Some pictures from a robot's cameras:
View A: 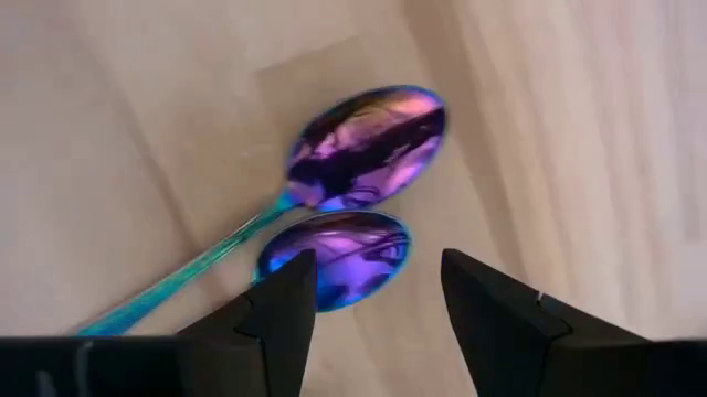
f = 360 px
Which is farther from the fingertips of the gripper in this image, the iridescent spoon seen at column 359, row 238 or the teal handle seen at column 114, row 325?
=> The teal handle
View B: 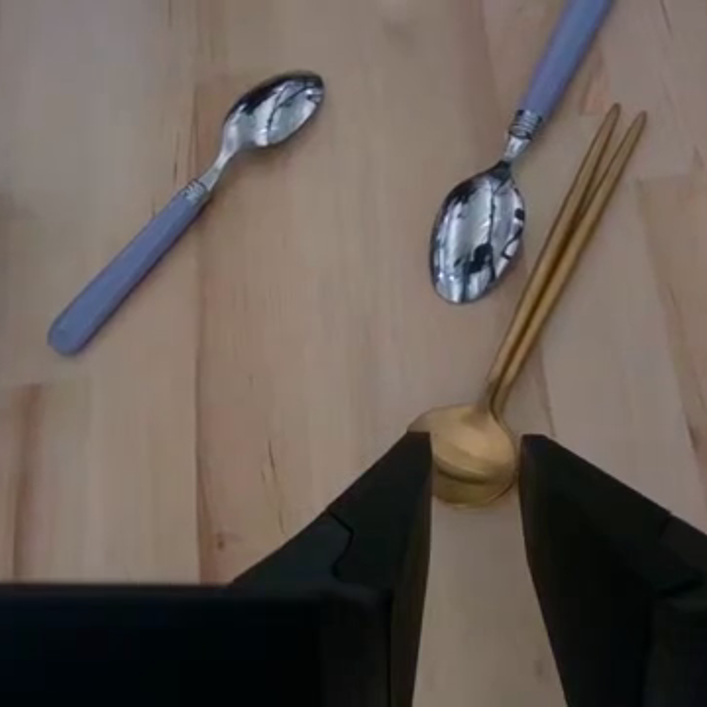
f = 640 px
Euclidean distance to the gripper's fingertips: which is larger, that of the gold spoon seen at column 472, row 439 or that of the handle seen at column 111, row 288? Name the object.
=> The handle
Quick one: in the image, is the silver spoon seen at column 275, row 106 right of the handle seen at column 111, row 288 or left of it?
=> Right
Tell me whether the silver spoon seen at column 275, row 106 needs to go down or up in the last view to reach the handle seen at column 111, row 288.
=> Down
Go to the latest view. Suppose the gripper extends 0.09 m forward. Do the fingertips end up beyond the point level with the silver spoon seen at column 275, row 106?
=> No
